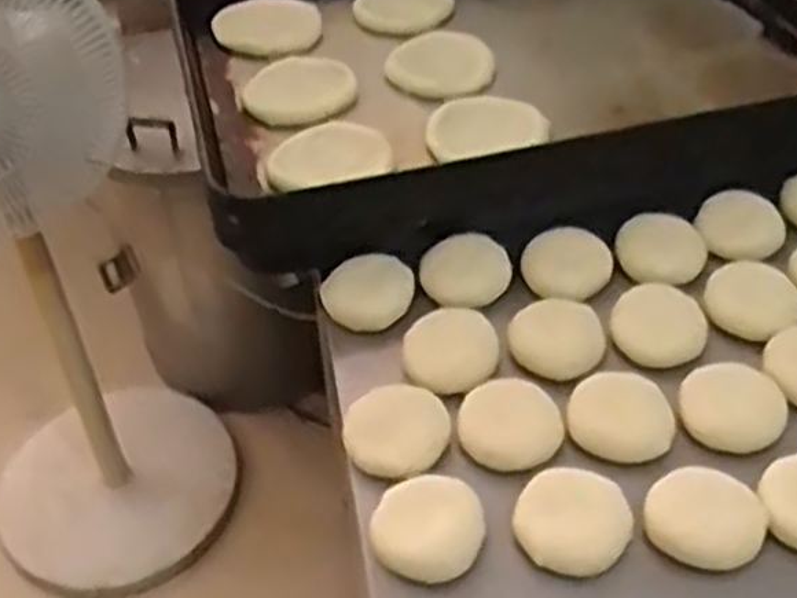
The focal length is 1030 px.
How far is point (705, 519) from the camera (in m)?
0.620
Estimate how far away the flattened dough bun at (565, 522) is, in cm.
62.7
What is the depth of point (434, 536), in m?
0.609
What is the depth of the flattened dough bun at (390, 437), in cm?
68.3
